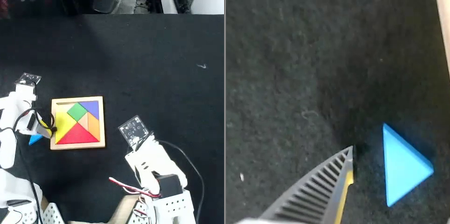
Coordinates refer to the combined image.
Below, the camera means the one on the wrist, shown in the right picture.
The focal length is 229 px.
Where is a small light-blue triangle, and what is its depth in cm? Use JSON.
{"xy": [404, 165], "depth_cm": 12.3}
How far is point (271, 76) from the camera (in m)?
0.10
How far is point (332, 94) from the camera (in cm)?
10.7
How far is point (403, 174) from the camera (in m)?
0.13
